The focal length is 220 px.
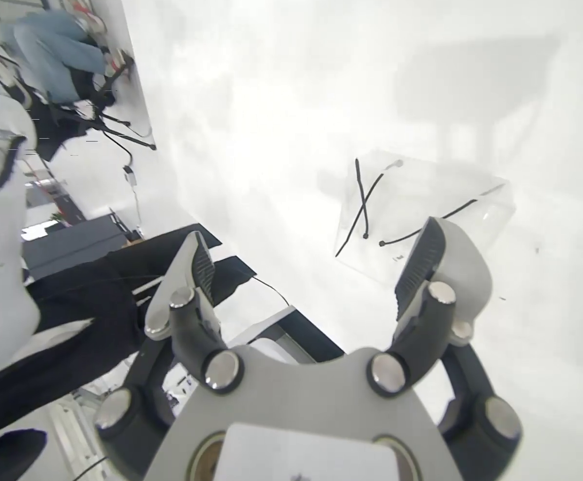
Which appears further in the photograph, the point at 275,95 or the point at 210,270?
the point at 275,95

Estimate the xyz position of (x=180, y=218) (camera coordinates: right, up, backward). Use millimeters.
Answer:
(-1291, 280, -2631)

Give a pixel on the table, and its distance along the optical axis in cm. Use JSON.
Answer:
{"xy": [318, 98], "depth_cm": 17.0}

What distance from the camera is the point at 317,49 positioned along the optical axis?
152mm

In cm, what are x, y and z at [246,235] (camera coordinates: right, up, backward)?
(-7.2, 1.1, -36.0)

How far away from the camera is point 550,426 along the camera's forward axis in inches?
6.96

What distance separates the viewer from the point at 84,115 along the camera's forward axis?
5.497ft

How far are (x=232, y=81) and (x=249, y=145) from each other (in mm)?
68

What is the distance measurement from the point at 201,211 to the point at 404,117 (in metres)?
0.392

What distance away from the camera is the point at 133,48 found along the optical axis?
1.041 ft

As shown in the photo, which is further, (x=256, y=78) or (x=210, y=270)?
(x=256, y=78)

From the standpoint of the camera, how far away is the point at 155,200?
9.494 feet

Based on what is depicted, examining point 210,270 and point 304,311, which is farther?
point 304,311

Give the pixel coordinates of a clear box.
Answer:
(501,191)

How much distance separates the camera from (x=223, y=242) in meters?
0.432

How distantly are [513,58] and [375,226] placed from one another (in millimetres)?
134

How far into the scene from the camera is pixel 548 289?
0.133 m

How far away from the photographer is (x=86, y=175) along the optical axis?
4208 mm

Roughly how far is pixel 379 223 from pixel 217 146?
0.792 ft
